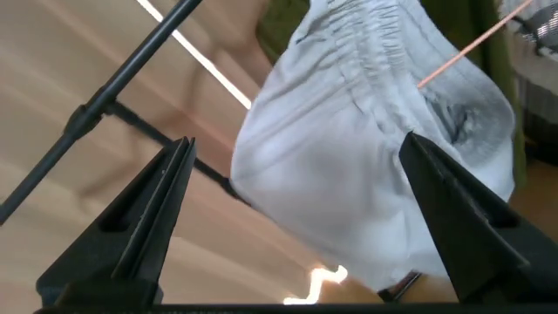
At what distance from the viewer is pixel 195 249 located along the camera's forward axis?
0.822 m

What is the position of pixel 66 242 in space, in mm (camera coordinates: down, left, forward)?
(202, 483, 663)

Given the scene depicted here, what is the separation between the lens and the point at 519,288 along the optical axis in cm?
8.4

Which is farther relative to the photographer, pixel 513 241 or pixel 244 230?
pixel 244 230

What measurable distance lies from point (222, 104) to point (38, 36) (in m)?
0.349

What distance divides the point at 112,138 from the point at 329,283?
40.00 inches

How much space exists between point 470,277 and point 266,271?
1.008m

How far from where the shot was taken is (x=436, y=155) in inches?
5.37

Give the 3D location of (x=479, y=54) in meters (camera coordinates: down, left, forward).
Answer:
(-0.165, -0.338, 0.462)

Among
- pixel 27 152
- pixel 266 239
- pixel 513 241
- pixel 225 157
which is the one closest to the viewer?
pixel 513 241

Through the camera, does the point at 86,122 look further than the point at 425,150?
Yes

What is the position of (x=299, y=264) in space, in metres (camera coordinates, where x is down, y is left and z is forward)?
(0.452, -0.105, 1.180)

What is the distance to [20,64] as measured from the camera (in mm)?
482

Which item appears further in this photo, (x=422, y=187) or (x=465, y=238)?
(x=422, y=187)

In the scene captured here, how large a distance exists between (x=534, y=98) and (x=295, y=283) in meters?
1.045

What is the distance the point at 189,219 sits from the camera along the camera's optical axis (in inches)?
31.22

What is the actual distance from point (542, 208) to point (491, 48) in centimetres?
77.2

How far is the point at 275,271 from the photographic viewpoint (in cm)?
107.3

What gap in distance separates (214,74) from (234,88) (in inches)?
2.29

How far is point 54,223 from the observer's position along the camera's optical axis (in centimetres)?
64.0

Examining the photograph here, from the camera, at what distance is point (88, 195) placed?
615 mm

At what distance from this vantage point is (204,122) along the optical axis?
71.9 centimetres

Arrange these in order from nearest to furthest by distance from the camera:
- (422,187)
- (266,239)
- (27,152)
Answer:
(422,187) → (27,152) → (266,239)
